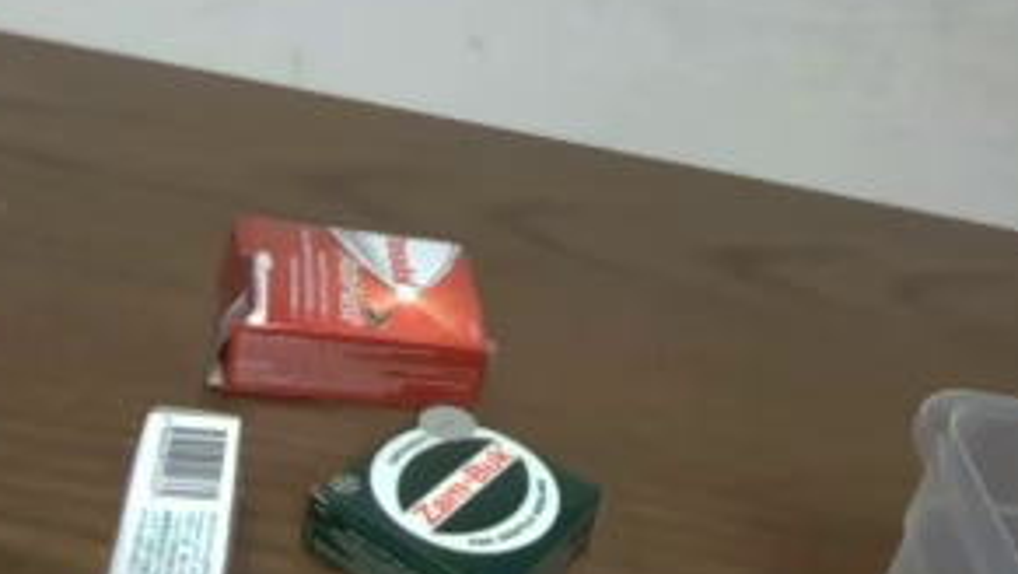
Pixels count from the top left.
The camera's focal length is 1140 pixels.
depth from camera for the dark green box at (453,523)
Use cm. Tell me briefly.
Answer: Approximately 32.0 centimeters.
Planning a pinch grasp on the red box at (351,306): how wide is it? Use cm. Tell me briefly.
Answer: I'd say 8.7 centimeters.
If you stretched a string from the red box at (351,306) straight to the dark green box at (453,523), how long would it be? Use cm. Tell me briefly.
Answer: My estimate is 9.9 centimeters.
